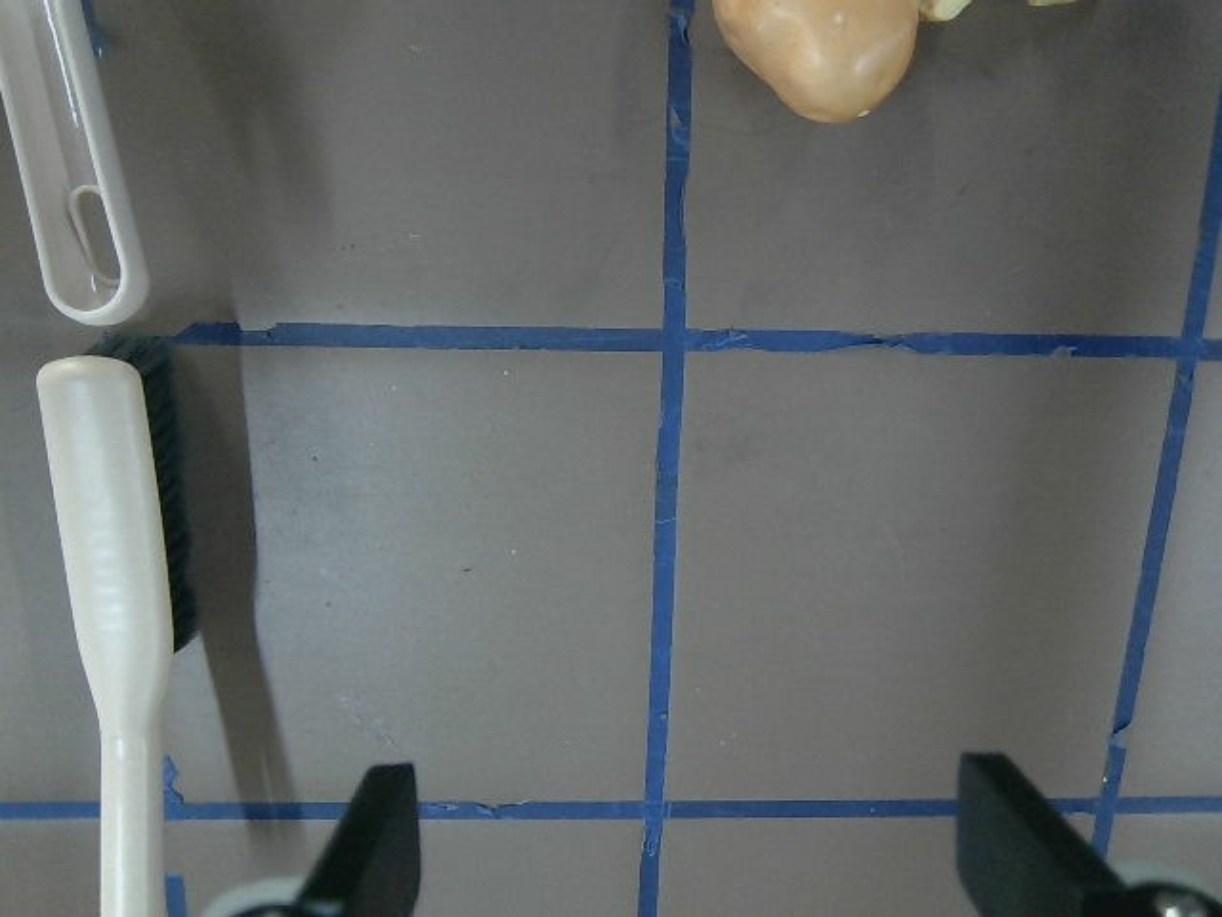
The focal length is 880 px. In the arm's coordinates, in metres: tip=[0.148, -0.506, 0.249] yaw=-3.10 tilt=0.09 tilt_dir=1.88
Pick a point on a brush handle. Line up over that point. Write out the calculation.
Brush handle: at (90, 396)
Going straight down, the gripper lands at: (628, 483)
Error right in the image ≈ -0.212 m
Error up in the image ≈ 0.052 m
Image right, in the arm's axes = (cos(yaw), sin(yaw)) = (cos(-3.10), sin(-3.10)) = (-0.999, -0.042)
Image up, in the arm's axes = (-sin(yaw), cos(yaw)) = (0.042, -0.999)
Move = error right × image right + error up × image up = -0.212 × (-0.999, -0.042) + 0.052 × (0.042, -0.999) = (0.214, -0.043) m
New position = tip + move = (0.148, -0.506) + (0.214, -0.043) = (0.362, -0.549) m
Length of the move = √(0.214² + (-0.043)²) = 0.218 m
Lined up before the move (within 0.02 m)? 0.218 ≥ 0.02, so no
